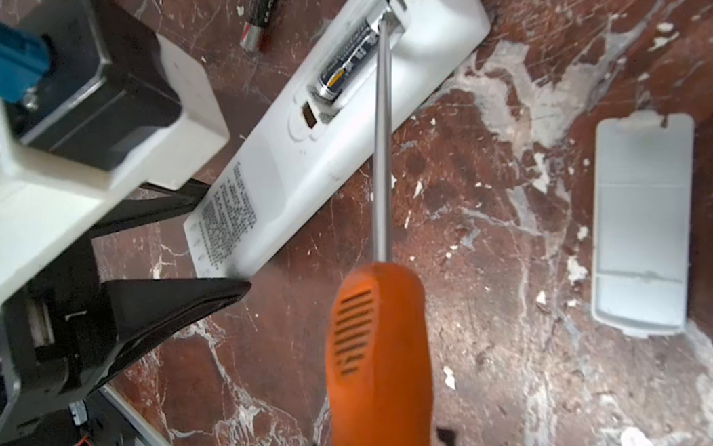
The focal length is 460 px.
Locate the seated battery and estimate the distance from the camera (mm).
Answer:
(345, 65), 173 mm

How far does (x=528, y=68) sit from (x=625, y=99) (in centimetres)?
3.2

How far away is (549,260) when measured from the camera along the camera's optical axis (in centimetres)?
15.5

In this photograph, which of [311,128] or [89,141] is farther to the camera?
[311,128]

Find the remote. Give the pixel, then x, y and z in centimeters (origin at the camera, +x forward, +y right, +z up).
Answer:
(284, 167), at (19.7, -3.0, 2.3)

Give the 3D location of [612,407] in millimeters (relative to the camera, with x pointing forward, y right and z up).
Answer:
(147, 84, -56)

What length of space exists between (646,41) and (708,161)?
1.45 inches

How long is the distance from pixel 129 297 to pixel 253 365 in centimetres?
12.1

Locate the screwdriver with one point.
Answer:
(379, 343)

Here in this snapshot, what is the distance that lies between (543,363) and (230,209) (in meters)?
0.150

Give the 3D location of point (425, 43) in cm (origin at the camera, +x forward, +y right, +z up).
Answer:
(15.0, 2.3, 5.6)

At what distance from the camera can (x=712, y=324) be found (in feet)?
0.418

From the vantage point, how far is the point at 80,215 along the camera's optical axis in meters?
0.131

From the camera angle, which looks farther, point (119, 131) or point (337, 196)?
point (337, 196)

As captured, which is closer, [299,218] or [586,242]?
[586,242]

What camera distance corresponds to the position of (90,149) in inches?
4.66

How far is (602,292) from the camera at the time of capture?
14.4 centimetres

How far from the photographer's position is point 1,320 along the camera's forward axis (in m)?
0.142

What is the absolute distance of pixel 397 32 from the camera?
0.505 ft

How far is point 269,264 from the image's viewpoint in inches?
10.07
